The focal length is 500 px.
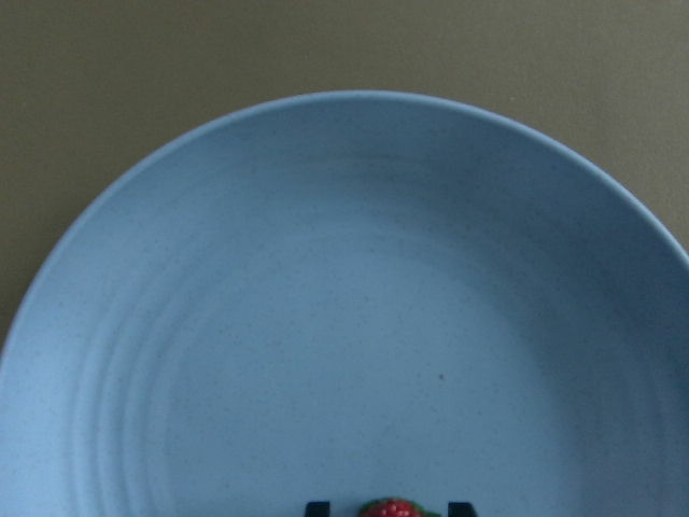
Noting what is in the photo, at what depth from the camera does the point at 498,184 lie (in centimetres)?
15.3

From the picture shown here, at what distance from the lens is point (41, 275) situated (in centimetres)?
15.1

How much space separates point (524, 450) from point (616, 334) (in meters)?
0.05

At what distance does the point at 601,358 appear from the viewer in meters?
0.16

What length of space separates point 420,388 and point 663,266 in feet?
0.27

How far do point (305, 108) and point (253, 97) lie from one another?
0.130 feet

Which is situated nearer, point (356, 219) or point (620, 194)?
point (620, 194)

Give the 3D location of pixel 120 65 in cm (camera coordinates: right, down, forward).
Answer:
(-8.3, -7.1, 18.3)

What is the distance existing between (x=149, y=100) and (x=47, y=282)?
0.07m

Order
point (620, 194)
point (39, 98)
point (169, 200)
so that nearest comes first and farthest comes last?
point (620, 194) → point (169, 200) → point (39, 98)

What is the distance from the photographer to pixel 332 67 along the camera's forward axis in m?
0.18

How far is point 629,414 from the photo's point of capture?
0.506ft

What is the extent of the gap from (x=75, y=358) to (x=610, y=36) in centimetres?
20.7

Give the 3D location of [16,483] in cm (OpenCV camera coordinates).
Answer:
(-10.2, 7.0, 15.3)

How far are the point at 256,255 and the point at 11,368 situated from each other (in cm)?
8.2

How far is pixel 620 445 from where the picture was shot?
0.510 ft

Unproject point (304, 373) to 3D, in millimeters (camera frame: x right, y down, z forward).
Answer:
(-14, 40, 170)

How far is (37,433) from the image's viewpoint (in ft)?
0.52

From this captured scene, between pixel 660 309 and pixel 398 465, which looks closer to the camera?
pixel 660 309

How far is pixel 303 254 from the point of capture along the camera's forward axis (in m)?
0.17

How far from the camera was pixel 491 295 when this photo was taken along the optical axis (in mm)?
164

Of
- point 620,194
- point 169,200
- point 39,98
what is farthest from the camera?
point 39,98

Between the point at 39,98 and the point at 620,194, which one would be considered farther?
the point at 39,98
